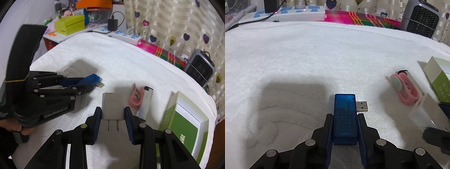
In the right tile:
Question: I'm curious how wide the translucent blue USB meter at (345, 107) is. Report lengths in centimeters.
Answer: Around 2.2 centimeters, I'd say.

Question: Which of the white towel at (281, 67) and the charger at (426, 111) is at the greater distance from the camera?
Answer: The white towel is deeper.

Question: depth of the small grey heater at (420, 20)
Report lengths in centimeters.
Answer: About 29.3 centimeters.

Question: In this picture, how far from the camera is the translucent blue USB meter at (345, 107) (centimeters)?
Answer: The translucent blue USB meter at (345, 107) sits about 12.1 centimeters away.

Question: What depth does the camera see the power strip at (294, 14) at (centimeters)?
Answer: Close to 28.1 centimeters.

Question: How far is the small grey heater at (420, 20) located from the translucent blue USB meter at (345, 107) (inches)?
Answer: Straight line: 13.6 inches.

